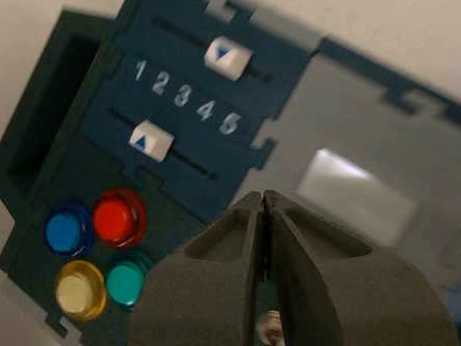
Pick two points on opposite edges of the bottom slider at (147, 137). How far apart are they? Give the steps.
Physical size ≈ 2.0 cm
Edges: (134, 130), (167, 150)
Size in pixels = √((167 - 134)² + (150 - 130)²) = 39 px
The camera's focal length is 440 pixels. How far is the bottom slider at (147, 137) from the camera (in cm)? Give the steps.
Distance = focal length · physical size / size in pixels = 440 · 2.0 / 39 = 22.6 cm
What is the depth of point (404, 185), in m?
0.195
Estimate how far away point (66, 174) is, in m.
0.252
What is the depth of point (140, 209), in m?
0.234
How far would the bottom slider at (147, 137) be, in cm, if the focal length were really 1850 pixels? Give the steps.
Distance = focal length · physical size / size in pixels = 1850 · 2.0 / 39 = 94.9 cm
